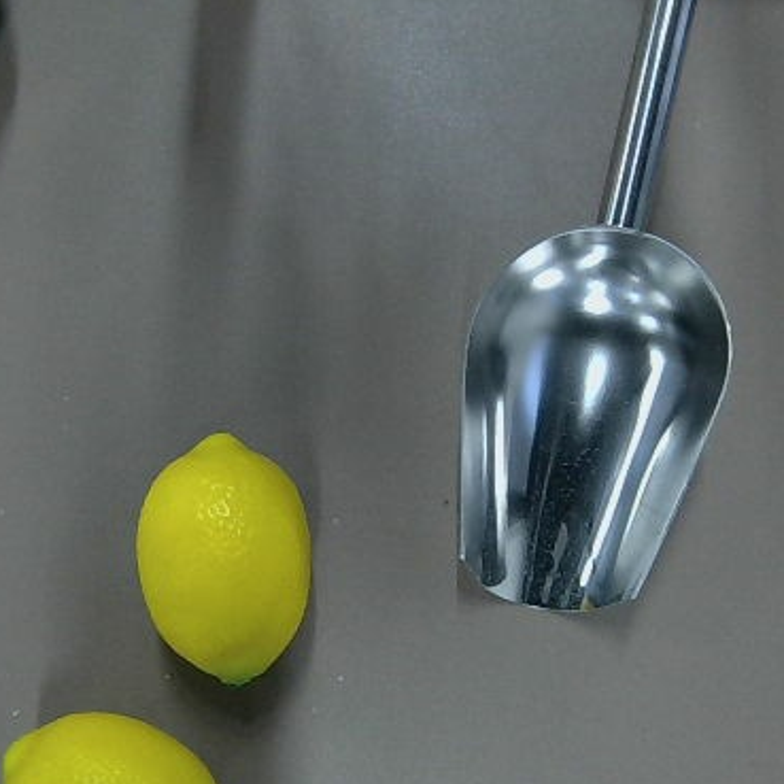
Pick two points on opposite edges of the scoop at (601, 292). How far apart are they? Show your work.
Physical span: about 8.4 cm
Opposite edges: (514, 259), (729, 341)
Span in pixels = sqrt((729 - 514)^2 + (341 - 259)^2) = 230 px
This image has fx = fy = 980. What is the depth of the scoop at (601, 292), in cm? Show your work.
Distance from the camera = focal length * physical span / span in pixels = 980 * 8.4 / 230 = 35.8 cm
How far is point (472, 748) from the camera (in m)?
0.39
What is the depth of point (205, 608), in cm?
34.4
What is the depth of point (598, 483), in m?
0.37
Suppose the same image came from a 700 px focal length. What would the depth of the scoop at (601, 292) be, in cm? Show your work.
Distance from the camera = focal length * physical span / span in pixels = 700 * 8.4 / 230 = 25.6 cm
